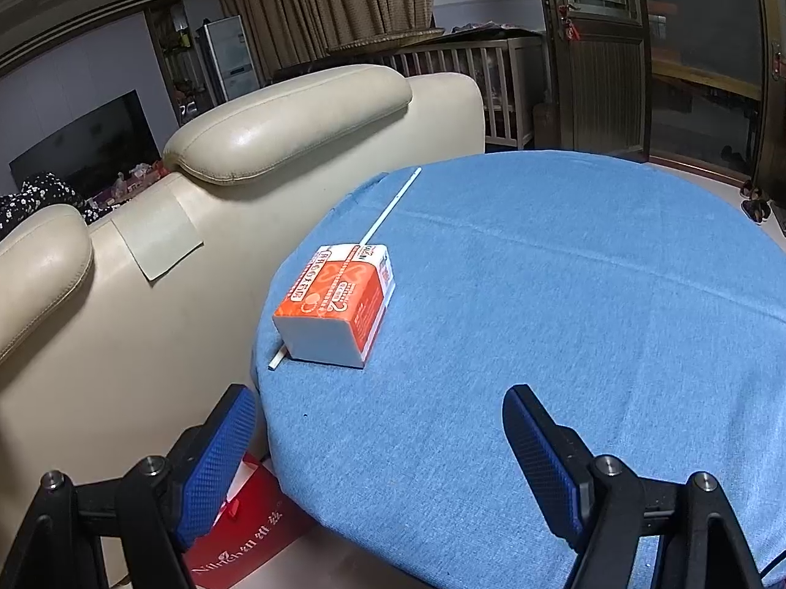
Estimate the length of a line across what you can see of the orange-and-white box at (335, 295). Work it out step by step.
Actual span ≈ 14.9 cm
Edges: (310, 361), (355, 244)
Span in pixels = √((355 - 310)² + (361 - 244)²) = 125 px
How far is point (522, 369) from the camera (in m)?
0.362
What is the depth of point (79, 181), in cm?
291.9
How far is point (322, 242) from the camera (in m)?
0.653
